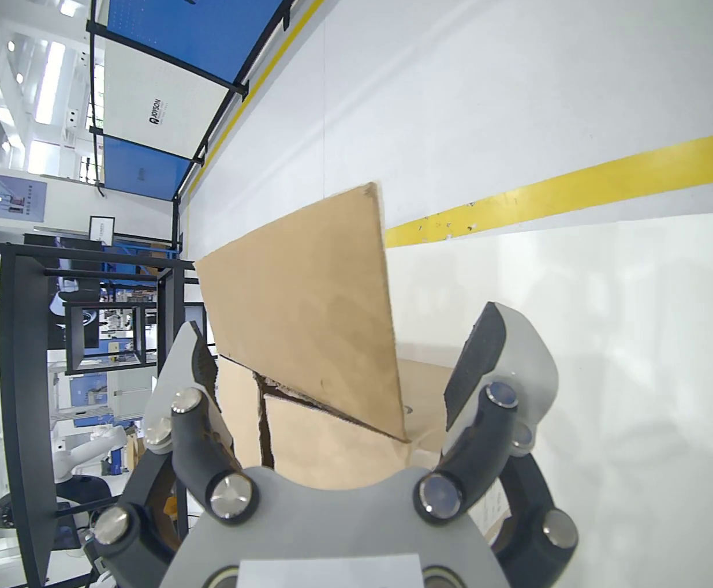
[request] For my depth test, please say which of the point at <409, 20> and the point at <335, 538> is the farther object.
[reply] the point at <409, 20>
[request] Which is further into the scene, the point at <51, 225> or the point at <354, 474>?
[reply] the point at <51, 225>
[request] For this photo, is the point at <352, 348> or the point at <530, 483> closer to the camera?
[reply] the point at <530, 483>
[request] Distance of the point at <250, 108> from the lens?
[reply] 217.9 cm
